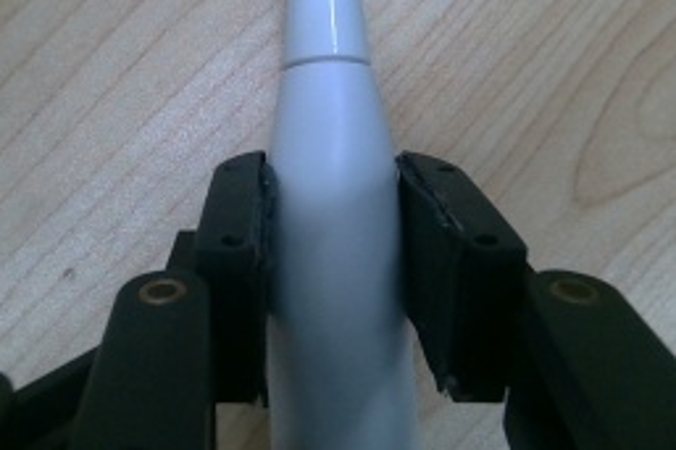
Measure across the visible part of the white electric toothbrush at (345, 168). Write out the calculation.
Actual size ≈ 1.9 cm
Opposite edges: (275, 171), (396, 166)
Apparent size = √((396 − 275)² + (171 − 166)²) = 121 px
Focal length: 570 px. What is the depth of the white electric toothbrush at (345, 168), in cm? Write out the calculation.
Distance from the camera = focal length × actual size ÷ apparent size = 570 × 1.9 ÷ 121 = 9.0 cm
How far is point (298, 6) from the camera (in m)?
0.090
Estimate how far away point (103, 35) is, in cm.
11.4
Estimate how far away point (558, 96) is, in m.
0.116
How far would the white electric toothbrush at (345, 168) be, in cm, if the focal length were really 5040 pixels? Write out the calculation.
Distance from the camera = focal length × actual size ÷ apparent size = 5040 × 1.9 ÷ 121 = 79.1 cm
